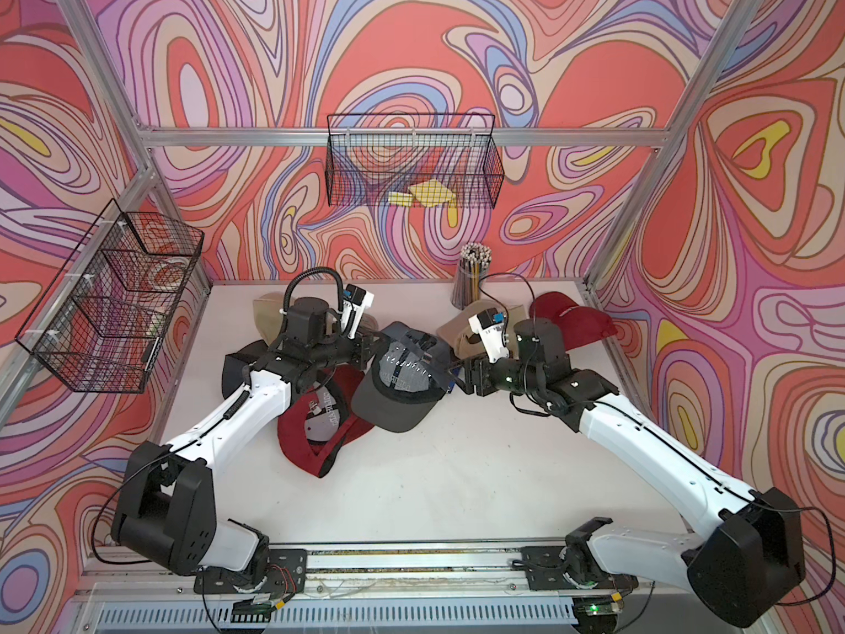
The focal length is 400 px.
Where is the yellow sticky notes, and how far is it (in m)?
(429, 192), 0.923 m
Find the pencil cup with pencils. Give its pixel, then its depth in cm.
(472, 270), 104.6 cm
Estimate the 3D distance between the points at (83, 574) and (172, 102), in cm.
95.4
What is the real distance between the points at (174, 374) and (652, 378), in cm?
123.3
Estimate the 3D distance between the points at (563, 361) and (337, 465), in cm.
52.2
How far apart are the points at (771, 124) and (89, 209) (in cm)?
122.7
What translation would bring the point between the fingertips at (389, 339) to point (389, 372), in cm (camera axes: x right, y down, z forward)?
0.3, 8.3, 12.5
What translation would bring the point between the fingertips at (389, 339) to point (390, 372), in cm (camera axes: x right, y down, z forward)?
0.4, 8.3, 12.5
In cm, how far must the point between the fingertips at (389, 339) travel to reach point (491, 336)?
19.9
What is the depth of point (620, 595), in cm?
72.4
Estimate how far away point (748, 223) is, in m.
0.732
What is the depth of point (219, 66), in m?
0.823
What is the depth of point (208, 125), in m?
0.907
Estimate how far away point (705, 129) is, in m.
0.837
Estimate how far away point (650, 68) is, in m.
0.825
